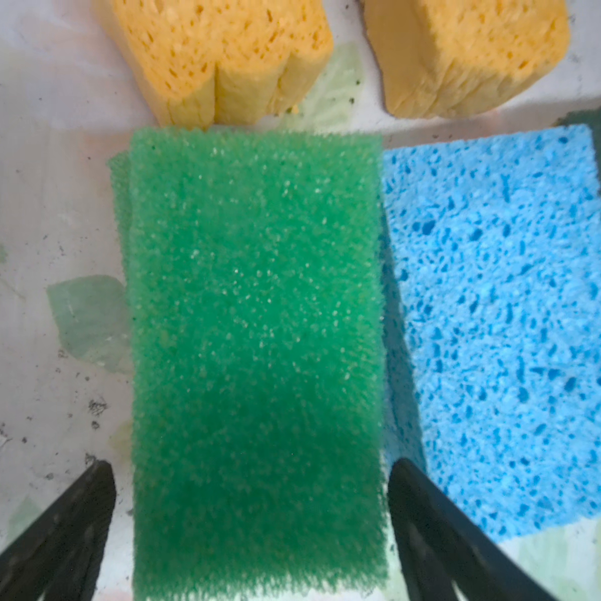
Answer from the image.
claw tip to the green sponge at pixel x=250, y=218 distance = 6.9 cm
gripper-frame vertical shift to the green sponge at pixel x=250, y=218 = Up by 6.4 cm
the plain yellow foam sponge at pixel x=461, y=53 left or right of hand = Right
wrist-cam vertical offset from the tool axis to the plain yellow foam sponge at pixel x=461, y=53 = Up by 10.3 cm
